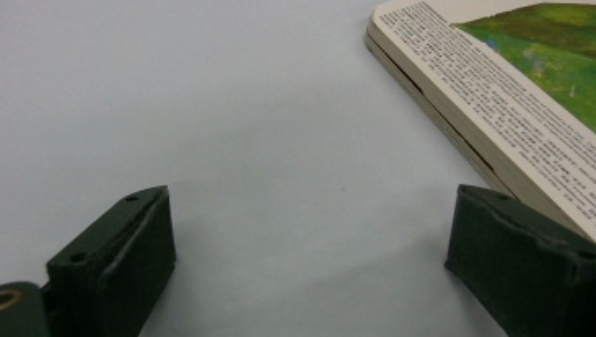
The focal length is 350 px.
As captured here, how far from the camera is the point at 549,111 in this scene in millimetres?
118

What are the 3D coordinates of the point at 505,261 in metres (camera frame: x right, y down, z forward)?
(0.042, 0.019, 0.072)

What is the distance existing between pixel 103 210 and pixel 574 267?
0.112 meters

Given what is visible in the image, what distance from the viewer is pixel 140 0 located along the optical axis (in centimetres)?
15.7

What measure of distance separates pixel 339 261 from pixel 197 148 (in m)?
0.059

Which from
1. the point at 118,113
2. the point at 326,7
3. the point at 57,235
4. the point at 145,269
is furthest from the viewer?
the point at 326,7

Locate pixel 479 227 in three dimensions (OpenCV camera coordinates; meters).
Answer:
(0.040, 0.013, 0.079)

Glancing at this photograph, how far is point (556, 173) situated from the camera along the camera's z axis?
10.6 cm

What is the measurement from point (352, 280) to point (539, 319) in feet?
0.147

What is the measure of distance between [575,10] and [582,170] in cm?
8.0

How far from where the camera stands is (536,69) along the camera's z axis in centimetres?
12.8

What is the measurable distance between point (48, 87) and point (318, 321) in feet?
0.420

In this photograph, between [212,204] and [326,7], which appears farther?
[326,7]

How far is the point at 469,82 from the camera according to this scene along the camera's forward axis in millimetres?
125

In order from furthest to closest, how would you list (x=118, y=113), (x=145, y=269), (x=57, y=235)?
(x=118, y=113) > (x=57, y=235) > (x=145, y=269)

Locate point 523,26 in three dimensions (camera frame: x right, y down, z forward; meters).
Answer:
(0.087, -0.055, 0.140)

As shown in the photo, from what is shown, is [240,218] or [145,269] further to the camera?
[240,218]

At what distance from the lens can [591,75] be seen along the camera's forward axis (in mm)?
127

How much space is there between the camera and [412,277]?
10.0 cm

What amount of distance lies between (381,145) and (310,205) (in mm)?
34

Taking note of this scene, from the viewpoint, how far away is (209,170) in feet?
0.377

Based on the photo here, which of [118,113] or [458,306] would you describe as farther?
[118,113]

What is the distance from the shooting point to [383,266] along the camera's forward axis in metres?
0.101
